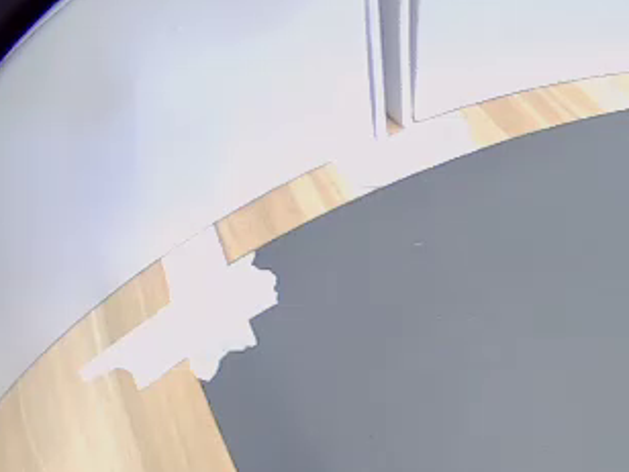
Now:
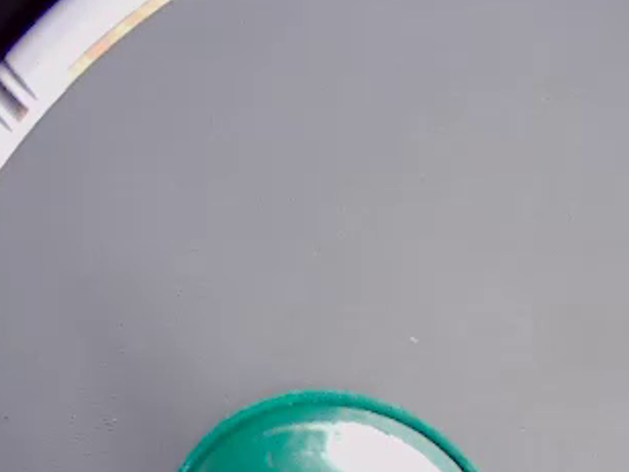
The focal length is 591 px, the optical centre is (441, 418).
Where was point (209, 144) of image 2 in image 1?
out of view
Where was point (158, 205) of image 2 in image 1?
out of view
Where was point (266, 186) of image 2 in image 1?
out of view
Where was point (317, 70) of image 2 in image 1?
out of view
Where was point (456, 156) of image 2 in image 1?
out of view
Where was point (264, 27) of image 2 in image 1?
out of view
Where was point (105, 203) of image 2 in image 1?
[604, 365]
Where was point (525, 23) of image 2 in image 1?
out of view
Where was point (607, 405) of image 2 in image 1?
out of view
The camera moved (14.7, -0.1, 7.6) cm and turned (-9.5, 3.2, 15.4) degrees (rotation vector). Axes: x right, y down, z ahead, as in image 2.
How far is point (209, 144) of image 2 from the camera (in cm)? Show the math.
Match in image 1: out of view, so can't triangulate
Depth by eye ≈ 13.9 cm
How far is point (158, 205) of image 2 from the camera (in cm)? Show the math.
Match in image 1: out of view, so can't triangulate
Depth by eye ≈ 13.7 cm
